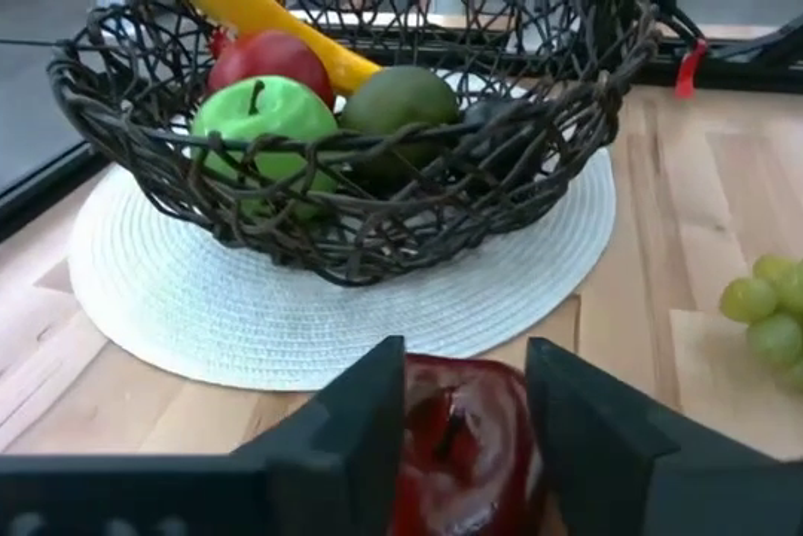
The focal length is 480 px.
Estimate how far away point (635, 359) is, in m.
0.220
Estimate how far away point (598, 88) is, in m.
0.182
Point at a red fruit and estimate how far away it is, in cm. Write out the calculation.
Location: (268, 52)
Edge pixels: (218, 59), (326, 72)
Span in pixels = √((326 − 218)² + (72 − 59)²) = 109 px
Physical span ≈ 6.7 cm
Depth = focal length × physical span / span in pixels = 480 × 6.7 / 109 = 29.5 cm
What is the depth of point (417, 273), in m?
0.265
